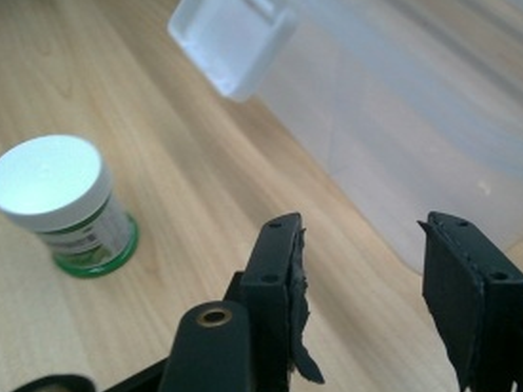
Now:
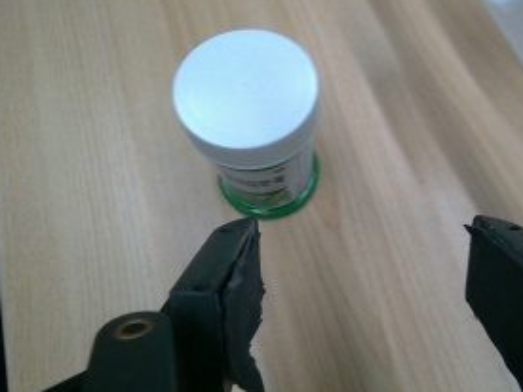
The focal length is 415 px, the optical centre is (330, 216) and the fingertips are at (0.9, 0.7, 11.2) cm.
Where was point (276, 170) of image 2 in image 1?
[86, 229]
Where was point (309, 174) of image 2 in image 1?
[124, 234]
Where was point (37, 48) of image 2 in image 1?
out of view
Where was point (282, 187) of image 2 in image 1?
[99, 244]
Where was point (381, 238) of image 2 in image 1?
[192, 272]
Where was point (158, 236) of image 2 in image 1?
out of view
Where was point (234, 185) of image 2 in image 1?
[58, 250]
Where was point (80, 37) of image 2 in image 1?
out of view
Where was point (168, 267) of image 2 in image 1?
[8, 332]
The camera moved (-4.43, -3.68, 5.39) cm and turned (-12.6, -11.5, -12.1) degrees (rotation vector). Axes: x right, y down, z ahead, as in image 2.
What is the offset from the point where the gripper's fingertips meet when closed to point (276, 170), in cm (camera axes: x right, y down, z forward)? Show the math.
In image 1: (86, 229)
Lens distortion: small
Without the rotation = (86, 229) rotated by (12.6, 11.5, 12.1) degrees = (194, 100)
Shift in x = 194 - 276 = -82 px
Pixels from centre = 194 - 330 = -136 px
Depth = (focal length × move right - pixels from centre × move ahead) / shift = (415 × (-4.43) - (-136) × 5.39) / (-82) = (-1838.45 - (-733.04)) / (-82) = -1105.41 / (-82) = 13.5 cm
Right of the camera = (x - centre x) × depth / focal length = (276 - 330) × 13.5 / 415 = -1.8 cm
Down from the camera = (y - centre y) × depth / focal length = (170 - 216) × 13.5 / 415 = -1.5 cm
From the fingertips = (right, down, depth) - fingertips = (-1.8, -1.5, 13.5) - (0.9, 0.7, 11.2) = (-2.7, -2.2, 2.3) cm
Between the fingers? no
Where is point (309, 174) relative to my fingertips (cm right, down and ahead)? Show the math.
In image 1: (124, 234)
Lens distortion: small
Without the rotation = (124, 234) rotated by (12.6, 11.5, 12.1) degrees = (226, 111)
Shift in x = 226 - 309 = -83 px
Pixels from centre = 226 - 330 = -104 px
Depth = (focal length × move right - pixels from centre × move ahead) / shift = (415 × (-4.43) - (-104) × 5.39) / (-83) = (-1838.45 - (-560.56)) / (-83) = -1277.89 / (-83) = 15.4 cm
Right of the camera = (x - centre x) × depth / focal length = (309 - 330) × 15.4 / 415 = -0.8 cm
Down from the camera = (y - centre y) × depth / focal length = (174 - 216) × 15.4 / 415 = -1.6 cm
From the fingertips = (right, down, depth) - fingertips = (-0.8, -1.6, 15.4) - (0.9, 0.7, 11.2) = (-1.7, -2.3, 4.2) cm
Between the fingers? no
